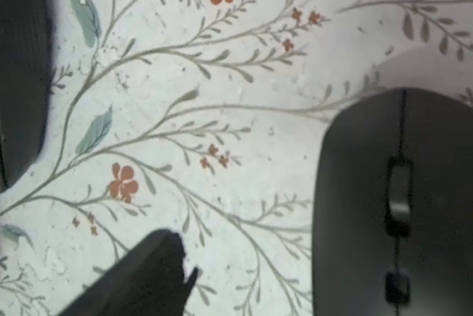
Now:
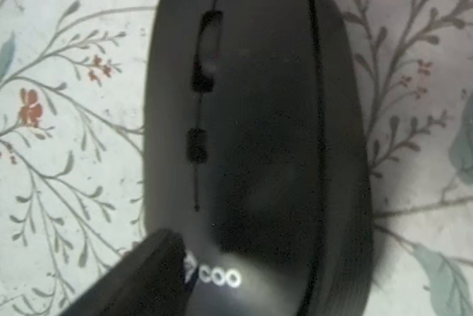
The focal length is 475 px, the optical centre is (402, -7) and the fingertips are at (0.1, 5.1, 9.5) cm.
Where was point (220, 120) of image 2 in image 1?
[421, 266]
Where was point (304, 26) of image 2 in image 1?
out of view
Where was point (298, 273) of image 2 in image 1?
out of view
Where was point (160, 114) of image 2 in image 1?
[344, 244]
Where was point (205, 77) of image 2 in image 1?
[399, 222]
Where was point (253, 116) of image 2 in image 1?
[447, 260]
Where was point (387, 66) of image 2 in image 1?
out of view
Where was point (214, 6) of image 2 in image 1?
[401, 152]
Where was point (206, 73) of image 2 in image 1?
[398, 216]
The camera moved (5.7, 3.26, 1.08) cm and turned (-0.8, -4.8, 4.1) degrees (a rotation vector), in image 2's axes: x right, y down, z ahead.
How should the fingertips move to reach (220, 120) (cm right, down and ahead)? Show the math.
In image 1: (421, 266)
Lens distortion: small
With the camera's turn undone = (421, 266) rotated by (0.8, 4.8, -4.1) degrees = (480, 256)
Shift in x = 480 − 220 = 260 px
Pixels from centre = 480 − 402 = 78 px
Depth = (focal length × move right − pixels from centre × move ahead) ÷ shift = (475 × 5.7 − 78 × 1.08) ÷ 260 = (2707.5 − 84.24) ÷ 260 = 2623.26 ÷ 260 = 10.1 cm
Right of the camera ≈ -3.9 cm
Down from the camera ≈ 2.5 cm
From the fingertips = (right, down, depth) − fingertips = (-3.9, 2.5, 10.1) − (0.1, 5.1, 9.5) = (-4.0, -2.6, 0.6) cm
Would the fingertips close on that exact spot? no
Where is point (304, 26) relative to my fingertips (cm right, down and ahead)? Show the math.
In image 1: out of view, so can't triangulate
Depth ≈ 10.5 cm
Right of the camera = (x − centre x) × depth ÷ focal length = (304 − 402) × 10.5 ÷ 475 = -2.2 cm
Down from the camera = (y − centre y) × depth ÷ focal length = (26 − (-7)) × 10.5 ÷ 475 = 0.7 cm
From the fingertips = (right, down, depth) − fingertips = (-2.2, 0.7, 10.5) − (0.1, 5.1, 9.5) = (-2.3, -4.4, 1.0) cm
Would the fingertips close on that exact spot? no
